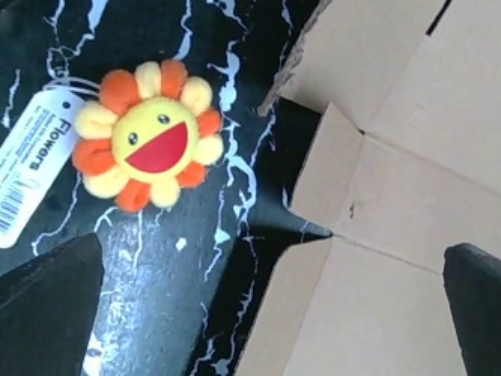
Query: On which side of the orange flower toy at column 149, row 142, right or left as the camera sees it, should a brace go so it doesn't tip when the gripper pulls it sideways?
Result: right
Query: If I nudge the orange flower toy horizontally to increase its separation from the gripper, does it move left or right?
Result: left
